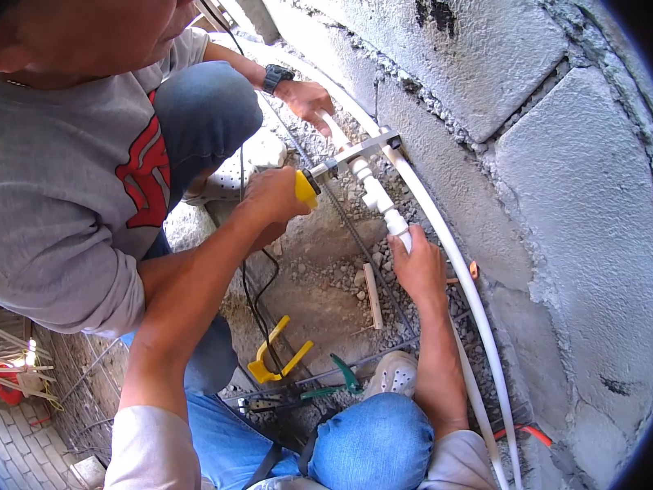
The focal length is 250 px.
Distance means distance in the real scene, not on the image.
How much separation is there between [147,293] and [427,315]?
39.0 centimetres

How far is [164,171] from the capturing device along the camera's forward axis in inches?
10.76

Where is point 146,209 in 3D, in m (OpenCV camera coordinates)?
(-0.261, -0.053, 0.295)

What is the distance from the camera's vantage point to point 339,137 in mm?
427

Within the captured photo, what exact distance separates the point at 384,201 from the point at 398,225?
0.05m

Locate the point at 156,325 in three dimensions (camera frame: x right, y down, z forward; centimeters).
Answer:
(-17.4, 8.3, 20.6)

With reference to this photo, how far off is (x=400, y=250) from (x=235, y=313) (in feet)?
1.52

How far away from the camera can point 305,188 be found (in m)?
0.41

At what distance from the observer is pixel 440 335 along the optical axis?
33.4cm

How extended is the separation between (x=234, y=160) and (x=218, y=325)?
412 millimetres

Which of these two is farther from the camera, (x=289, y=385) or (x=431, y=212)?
(x=289, y=385)

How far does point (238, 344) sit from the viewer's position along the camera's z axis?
2.025ft

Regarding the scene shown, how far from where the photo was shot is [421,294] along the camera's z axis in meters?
0.35

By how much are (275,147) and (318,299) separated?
373mm

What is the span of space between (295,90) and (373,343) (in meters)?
0.57

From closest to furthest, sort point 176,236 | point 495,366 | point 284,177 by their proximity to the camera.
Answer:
point 284,177, point 495,366, point 176,236

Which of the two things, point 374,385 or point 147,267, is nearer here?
point 147,267

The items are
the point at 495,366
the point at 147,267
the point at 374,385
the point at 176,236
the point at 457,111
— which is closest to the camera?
the point at 457,111

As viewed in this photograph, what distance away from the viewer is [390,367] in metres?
0.52

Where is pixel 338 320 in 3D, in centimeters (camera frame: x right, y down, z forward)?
(2.9, 17.7, 57.3)

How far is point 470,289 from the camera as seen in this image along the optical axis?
42.8 centimetres

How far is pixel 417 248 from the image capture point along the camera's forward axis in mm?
377
